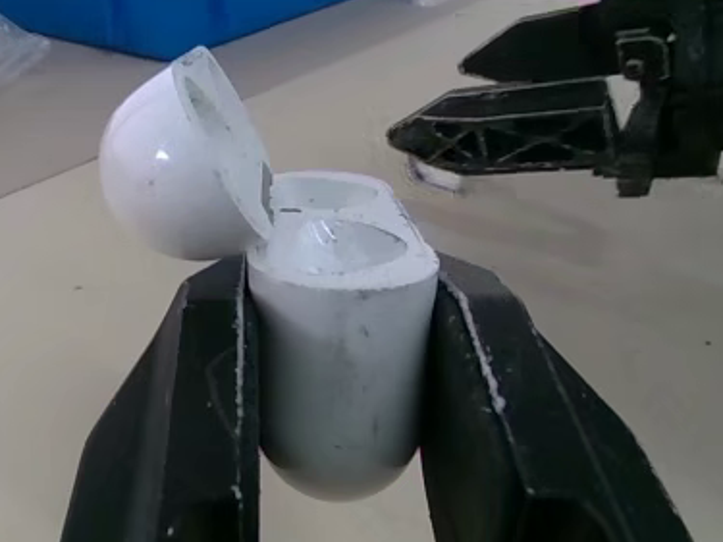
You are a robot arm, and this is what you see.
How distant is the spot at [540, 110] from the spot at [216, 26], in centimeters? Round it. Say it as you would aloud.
twenty-eight centimetres
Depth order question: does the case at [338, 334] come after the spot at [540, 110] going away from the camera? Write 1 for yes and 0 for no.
0
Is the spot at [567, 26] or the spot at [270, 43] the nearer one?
the spot at [567, 26]
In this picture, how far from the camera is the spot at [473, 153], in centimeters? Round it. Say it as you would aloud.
twenty-five centimetres
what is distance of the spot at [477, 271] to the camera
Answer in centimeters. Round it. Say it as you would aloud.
nine centimetres
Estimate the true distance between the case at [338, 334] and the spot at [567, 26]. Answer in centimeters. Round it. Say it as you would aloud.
twenty-one centimetres
